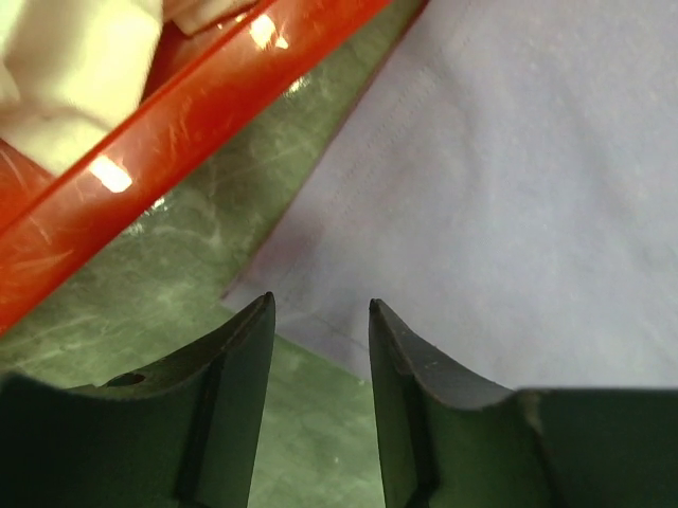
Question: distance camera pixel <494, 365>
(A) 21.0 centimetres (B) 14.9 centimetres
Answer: A

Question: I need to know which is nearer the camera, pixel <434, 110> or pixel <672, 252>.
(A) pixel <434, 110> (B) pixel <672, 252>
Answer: A

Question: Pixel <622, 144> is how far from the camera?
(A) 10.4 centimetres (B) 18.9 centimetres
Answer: B

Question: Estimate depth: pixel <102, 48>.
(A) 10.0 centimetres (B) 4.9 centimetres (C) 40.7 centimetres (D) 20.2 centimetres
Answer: A

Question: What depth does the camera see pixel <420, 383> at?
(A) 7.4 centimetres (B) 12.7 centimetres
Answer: A

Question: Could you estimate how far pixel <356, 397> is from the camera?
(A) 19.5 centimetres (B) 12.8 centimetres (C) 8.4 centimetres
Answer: A

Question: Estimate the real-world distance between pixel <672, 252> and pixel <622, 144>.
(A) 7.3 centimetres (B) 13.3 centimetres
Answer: A

